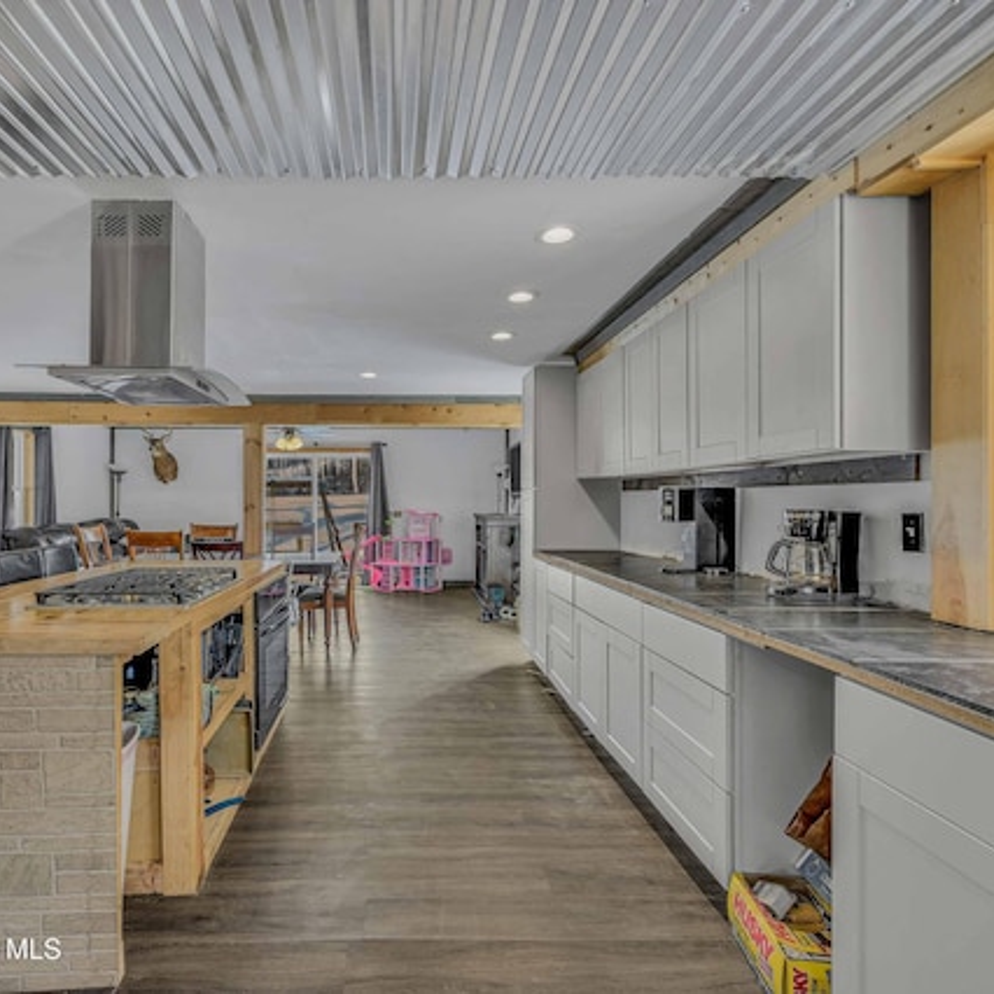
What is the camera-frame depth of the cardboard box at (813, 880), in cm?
174.7
